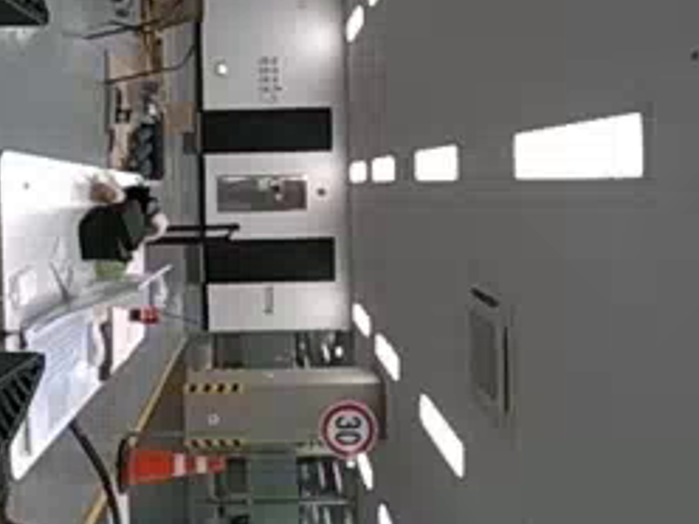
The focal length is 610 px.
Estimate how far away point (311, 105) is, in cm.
815.4
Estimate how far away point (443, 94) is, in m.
4.990
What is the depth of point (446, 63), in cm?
492.4
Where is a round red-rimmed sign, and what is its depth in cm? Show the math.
Location: (350, 421)
Endpoints: (319, 429), (376, 429)
Apparent size = 376 - 319 = 57 px
Actual size ≈ 47.3 cm
Distance from the camera = focal length * actual size / apparent size = 610 * 47.3 / 57 = 506.2 cm
